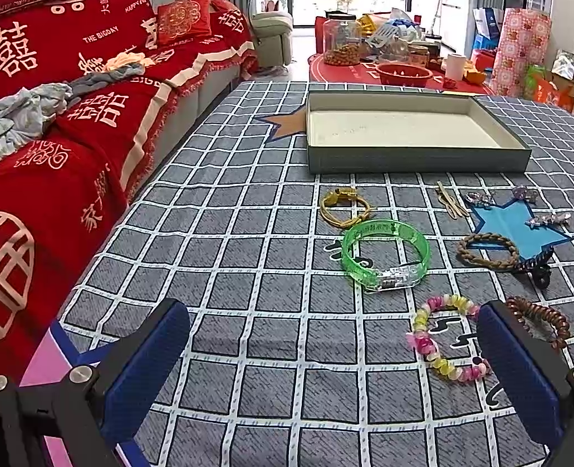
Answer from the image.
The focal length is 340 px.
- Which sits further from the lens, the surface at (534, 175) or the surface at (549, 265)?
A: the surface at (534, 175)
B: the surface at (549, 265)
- A
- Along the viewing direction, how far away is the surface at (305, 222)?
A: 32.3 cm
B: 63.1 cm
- A
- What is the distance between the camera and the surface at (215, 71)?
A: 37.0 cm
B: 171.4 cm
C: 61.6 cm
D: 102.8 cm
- B
